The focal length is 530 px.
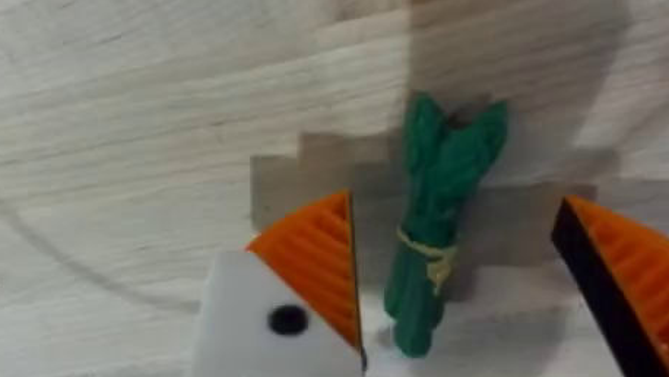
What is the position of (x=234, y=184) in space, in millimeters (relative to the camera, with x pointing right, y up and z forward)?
(-40, 1, 211)

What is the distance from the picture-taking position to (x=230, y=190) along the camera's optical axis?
21.2 cm

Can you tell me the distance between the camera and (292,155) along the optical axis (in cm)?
20.4

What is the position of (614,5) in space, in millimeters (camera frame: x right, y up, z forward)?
(91, 59, 174)

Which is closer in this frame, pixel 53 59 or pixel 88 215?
pixel 53 59

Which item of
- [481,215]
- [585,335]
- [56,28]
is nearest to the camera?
[56,28]

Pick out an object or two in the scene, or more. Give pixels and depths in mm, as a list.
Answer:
- vegetable [440,224]: 190 mm

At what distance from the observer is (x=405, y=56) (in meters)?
0.185

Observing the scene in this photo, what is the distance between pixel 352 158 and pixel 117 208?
0.099 meters

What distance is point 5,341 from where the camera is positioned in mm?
255

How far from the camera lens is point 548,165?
0.202 m

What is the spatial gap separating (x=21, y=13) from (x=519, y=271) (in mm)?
213

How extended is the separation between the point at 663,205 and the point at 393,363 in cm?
13.3

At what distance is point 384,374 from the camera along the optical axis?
0.257 metres

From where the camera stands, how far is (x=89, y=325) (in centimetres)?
24.8

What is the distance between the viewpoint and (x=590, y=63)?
0.602ft

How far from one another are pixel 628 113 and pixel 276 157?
0.129 m

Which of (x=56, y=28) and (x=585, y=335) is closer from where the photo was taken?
(x=56, y=28)
